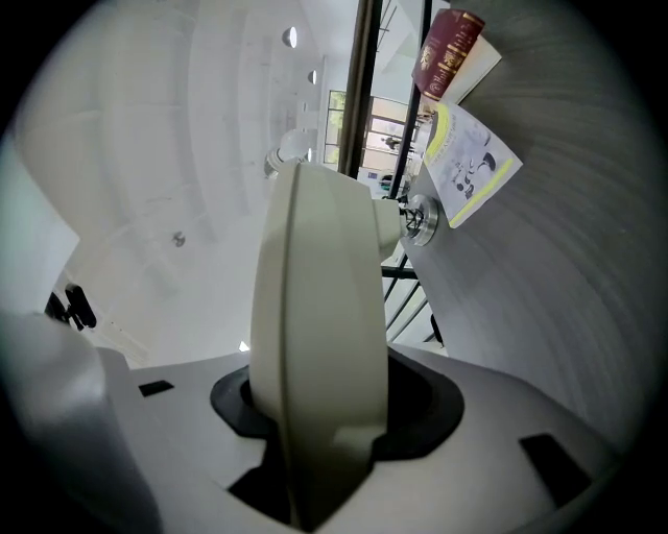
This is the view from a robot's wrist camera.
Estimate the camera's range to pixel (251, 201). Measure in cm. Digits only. 378.1
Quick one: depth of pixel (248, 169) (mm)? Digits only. 3289
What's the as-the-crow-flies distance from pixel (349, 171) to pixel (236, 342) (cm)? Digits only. 261.7
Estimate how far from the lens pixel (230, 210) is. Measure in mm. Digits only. 3152
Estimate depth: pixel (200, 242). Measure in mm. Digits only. 2589
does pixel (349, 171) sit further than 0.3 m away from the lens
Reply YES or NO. YES
